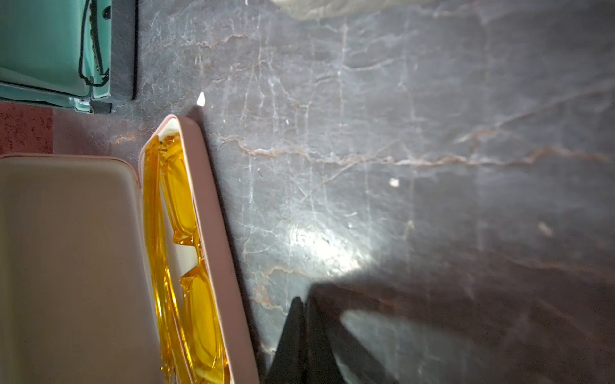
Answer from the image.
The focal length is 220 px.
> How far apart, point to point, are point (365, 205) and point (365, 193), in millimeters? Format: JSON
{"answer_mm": 4}
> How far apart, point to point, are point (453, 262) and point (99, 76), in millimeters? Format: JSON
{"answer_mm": 295}
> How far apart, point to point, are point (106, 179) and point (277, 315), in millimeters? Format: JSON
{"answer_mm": 146}
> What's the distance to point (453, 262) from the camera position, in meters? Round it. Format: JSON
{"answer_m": 0.07}
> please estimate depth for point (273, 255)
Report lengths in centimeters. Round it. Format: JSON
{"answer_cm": 11}
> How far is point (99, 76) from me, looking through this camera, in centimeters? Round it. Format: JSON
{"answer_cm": 20}
